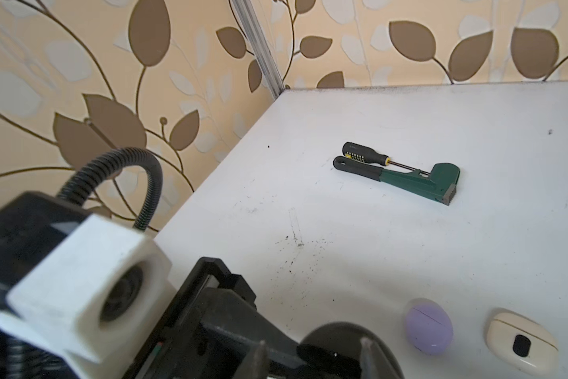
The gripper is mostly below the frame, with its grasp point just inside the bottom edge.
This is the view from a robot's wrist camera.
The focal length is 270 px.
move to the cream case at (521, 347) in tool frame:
7.8 inches to the right, 5.4 inches down, 4.3 inches forward
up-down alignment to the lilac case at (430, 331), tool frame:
6.4 inches down
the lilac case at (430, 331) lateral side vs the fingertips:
right
